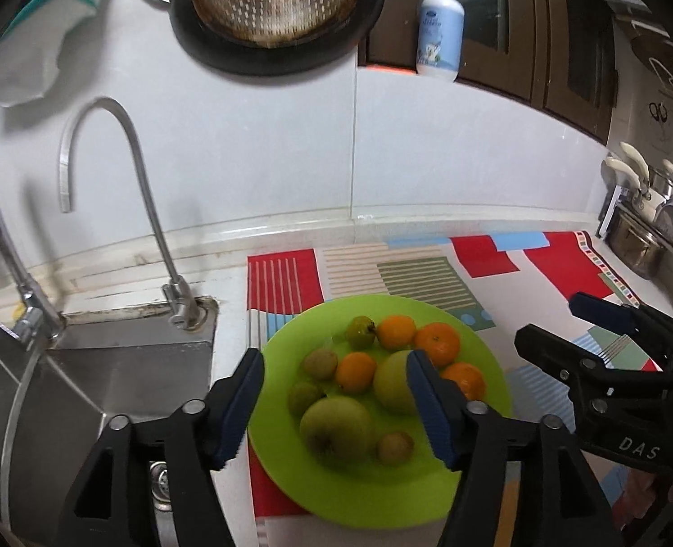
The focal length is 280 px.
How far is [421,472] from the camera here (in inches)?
6.16

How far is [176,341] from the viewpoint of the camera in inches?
11.00

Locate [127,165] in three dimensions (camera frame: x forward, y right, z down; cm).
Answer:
(25.5, -26.2, -13.9)

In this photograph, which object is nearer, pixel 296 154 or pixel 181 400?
pixel 181 400

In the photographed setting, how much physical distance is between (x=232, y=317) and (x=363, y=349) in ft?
0.484

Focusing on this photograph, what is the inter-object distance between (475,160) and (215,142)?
360 millimetres

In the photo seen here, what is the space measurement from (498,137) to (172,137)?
1.477ft

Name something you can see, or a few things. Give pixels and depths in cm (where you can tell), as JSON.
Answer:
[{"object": "bottle", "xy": [439, 26]}, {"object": "curved tap", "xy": [149, 210], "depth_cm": 21.1}, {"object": "colander pan", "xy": [276, 16]}, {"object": "lime green plate", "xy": [329, 494], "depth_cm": 14.0}, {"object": "steel sink", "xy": [91, 382]}]

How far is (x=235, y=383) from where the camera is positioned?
3.43 inches

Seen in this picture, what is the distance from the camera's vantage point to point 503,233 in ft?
1.394

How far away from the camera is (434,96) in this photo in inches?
11.34

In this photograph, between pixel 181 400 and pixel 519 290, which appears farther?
pixel 519 290

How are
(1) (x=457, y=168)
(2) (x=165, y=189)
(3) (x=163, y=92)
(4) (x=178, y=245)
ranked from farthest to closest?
(1) (x=457, y=168) > (4) (x=178, y=245) > (2) (x=165, y=189) > (3) (x=163, y=92)

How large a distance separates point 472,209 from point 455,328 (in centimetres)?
24.6

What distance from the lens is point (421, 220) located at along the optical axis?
1.276 feet

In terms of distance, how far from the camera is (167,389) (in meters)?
0.234

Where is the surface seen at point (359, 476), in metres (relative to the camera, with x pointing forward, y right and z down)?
(0.156, 0.016, 0.142)

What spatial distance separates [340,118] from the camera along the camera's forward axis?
29.1cm
